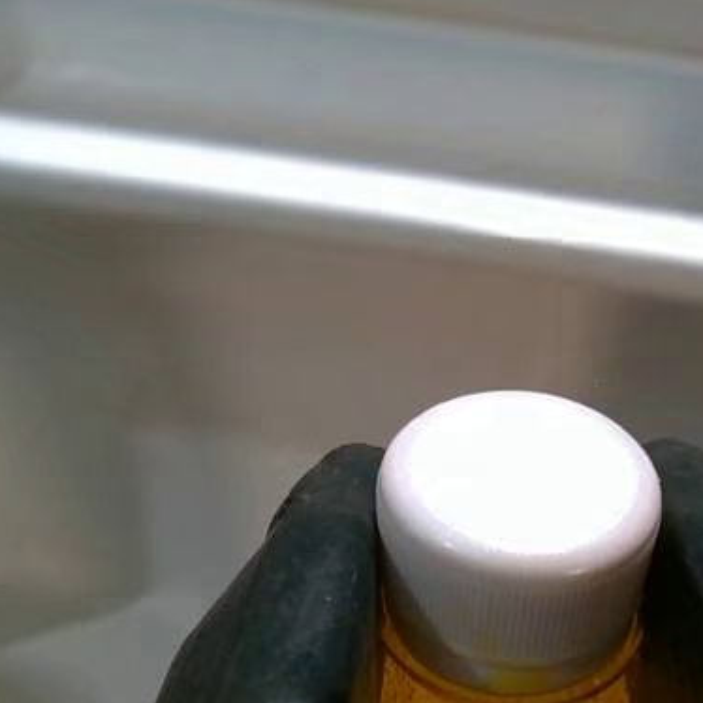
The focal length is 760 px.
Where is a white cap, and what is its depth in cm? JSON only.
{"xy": [519, 499], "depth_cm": 7.2}
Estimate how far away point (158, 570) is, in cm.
31.2
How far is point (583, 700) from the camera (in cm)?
7.6
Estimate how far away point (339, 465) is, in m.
0.08
